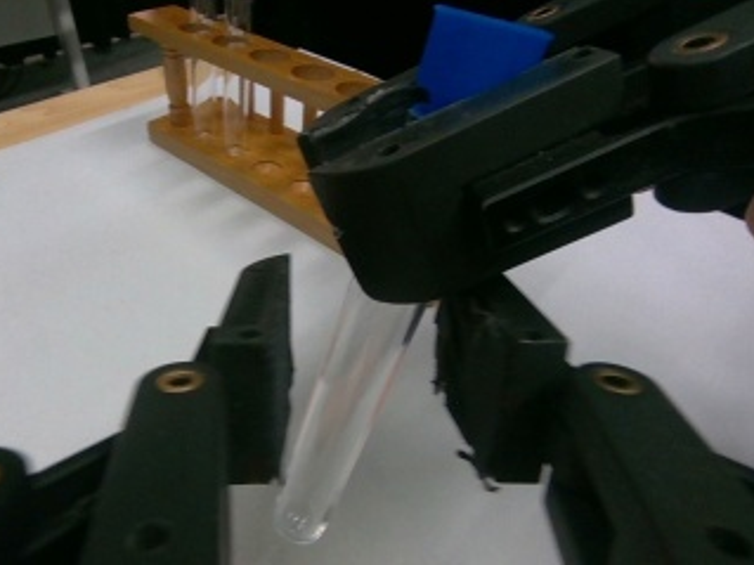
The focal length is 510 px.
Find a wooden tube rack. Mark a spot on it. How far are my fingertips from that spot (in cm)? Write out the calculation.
Where the fingertips would meet: at (366, 312), depth ~ 11.2 cm
Wooden tube rack: at (265, 171), depth ~ 32.2 cm
Ahead = object depth - fingertip depth = 32.2 - 11.2 = 21.0 cm
Right of the fingertips ~ -4.3 cm
Down from the fingertips ~ -7.6 cm
Straight-line distance = sqrt(ahead**2 + right**2 + down**2) = sqrt(21.0**2 + (-4.3)**2 + (-7.6)**2) = 22.7 cm
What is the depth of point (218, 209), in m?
0.31
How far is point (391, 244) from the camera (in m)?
0.07
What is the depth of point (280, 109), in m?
0.34
